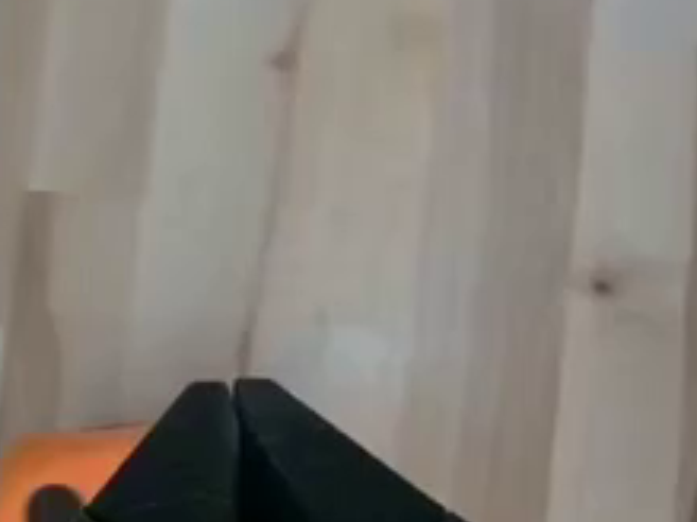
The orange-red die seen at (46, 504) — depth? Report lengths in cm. 25.2
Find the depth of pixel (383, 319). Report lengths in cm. 32.9
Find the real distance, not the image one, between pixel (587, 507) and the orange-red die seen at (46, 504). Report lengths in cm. 15.7
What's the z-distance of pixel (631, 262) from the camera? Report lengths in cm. 32.3
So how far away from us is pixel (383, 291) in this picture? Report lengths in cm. 33.0
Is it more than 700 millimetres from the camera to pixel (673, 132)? no
